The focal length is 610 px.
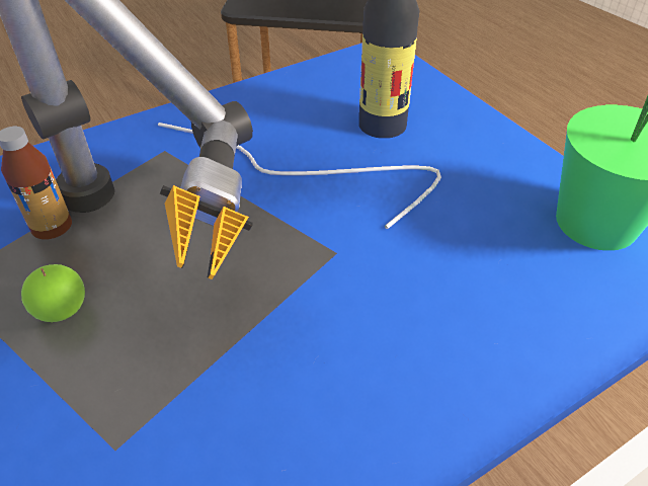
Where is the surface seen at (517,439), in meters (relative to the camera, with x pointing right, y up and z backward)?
(0.189, -0.191, -0.592)

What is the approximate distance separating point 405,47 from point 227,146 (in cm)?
29.7

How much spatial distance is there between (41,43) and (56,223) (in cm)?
22.4

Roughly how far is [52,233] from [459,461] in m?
0.562

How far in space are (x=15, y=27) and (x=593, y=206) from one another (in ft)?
2.211

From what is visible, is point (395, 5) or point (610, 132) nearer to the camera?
point (610, 132)

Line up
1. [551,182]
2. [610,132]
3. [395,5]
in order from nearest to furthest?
1. [610,132]
2. [395,5]
3. [551,182]

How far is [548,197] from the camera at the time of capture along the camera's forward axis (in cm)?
84.0

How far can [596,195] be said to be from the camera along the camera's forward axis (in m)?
0.706

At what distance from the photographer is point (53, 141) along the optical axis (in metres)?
0.754

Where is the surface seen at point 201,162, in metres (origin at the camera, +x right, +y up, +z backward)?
(-0.132, 0.087, -0.659)

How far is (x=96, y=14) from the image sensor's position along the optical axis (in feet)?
2.114

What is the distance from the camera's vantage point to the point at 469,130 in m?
0.953

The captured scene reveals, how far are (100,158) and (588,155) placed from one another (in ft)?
2.187

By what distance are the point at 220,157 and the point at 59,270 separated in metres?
0.216

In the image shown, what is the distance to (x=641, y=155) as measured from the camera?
0.690 meters

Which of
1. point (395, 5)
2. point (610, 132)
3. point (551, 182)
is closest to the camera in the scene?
point (610, 132)

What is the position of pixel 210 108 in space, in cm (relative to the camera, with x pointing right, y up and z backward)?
(-13.9, 16.4, -74.8)

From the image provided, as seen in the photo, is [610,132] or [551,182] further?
[551,182]

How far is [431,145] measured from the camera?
0.925 meters

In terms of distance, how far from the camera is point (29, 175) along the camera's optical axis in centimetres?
71.7

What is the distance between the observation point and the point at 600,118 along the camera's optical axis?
0.741 metres
